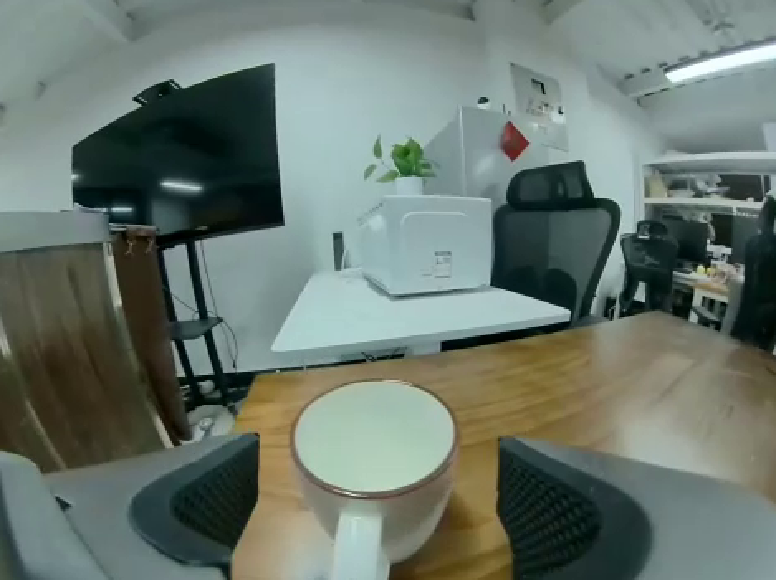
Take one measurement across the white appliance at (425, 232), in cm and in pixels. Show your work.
Real size ≈ 23.7 cm
Endpoints: (425, 195), (425, 291)
Size in pixels = 291 - 195 = 96 px
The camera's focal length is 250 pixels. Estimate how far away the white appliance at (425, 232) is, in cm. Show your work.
Distance from the camera = focal length * real size / size in pixels = 250 * 23.7 / 96 = 61.7 cm
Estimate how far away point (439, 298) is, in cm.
61.2
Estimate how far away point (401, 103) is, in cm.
127.3
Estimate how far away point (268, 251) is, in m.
1.413
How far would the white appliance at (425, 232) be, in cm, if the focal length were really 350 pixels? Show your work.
Distance from the camera = focal length * real size / size in pixels = 350 * 23.7 / 96 = 86.4 cm
